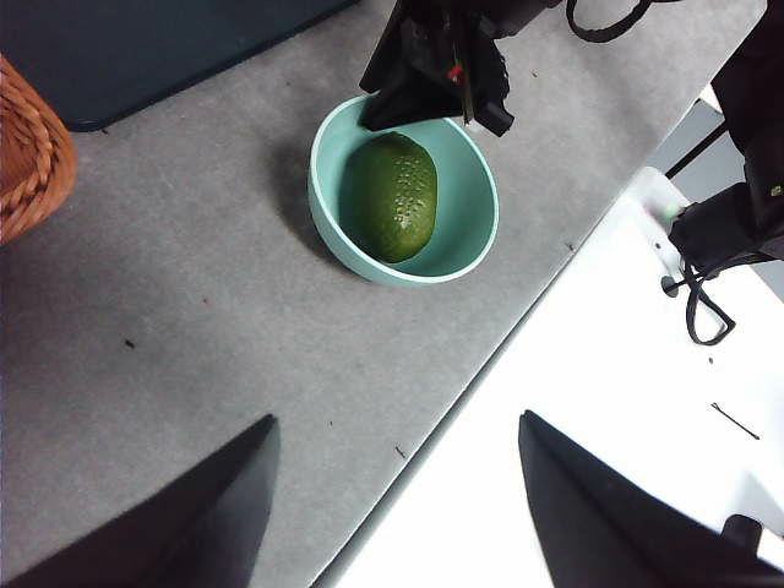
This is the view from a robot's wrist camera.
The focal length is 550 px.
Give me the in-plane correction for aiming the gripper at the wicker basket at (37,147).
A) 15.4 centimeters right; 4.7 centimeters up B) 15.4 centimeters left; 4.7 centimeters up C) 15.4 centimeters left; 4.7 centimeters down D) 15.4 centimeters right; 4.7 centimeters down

B

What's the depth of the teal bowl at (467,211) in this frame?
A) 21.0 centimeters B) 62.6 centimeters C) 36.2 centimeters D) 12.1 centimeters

C

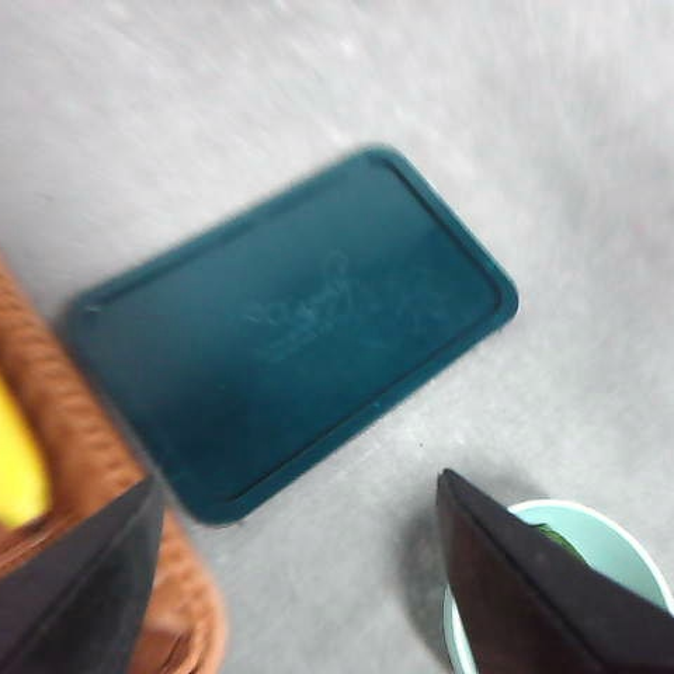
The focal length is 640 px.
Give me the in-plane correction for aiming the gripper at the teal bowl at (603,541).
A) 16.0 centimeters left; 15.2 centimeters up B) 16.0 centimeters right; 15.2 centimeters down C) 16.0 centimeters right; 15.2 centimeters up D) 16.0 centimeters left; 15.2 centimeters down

B

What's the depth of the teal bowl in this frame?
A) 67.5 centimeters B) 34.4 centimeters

B

